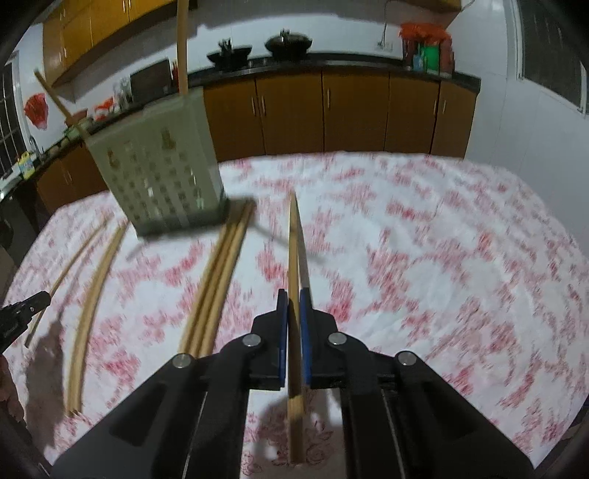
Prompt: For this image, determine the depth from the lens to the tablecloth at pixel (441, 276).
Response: 176 millimeters

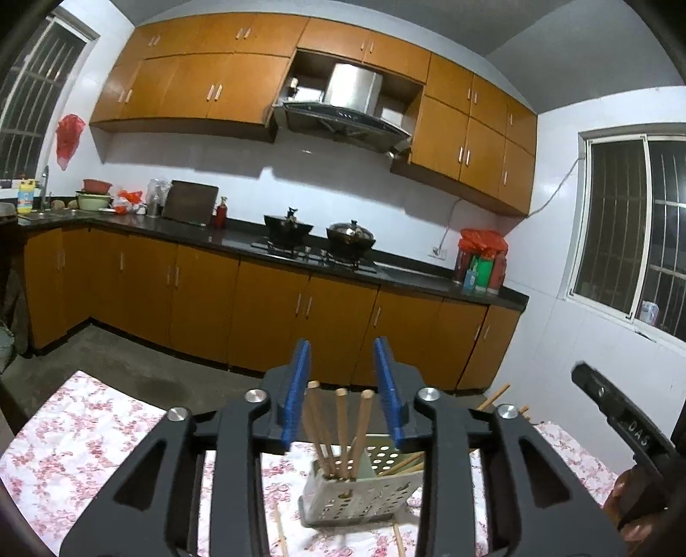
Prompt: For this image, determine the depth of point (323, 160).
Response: 1805 millimeters

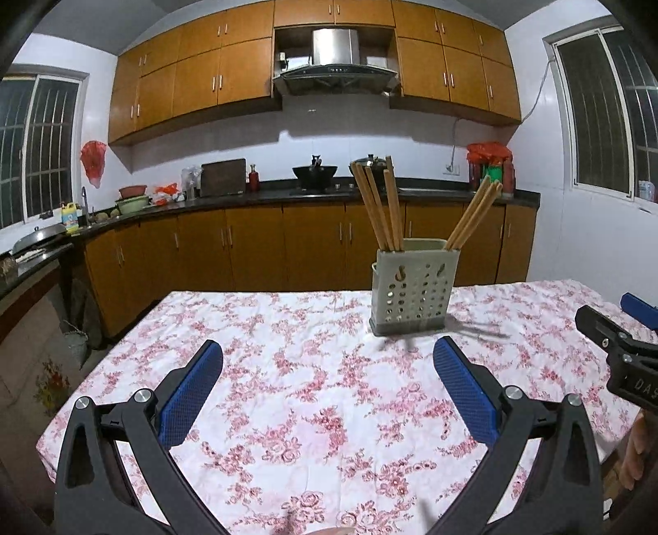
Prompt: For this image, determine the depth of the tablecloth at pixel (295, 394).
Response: 286 millimeters

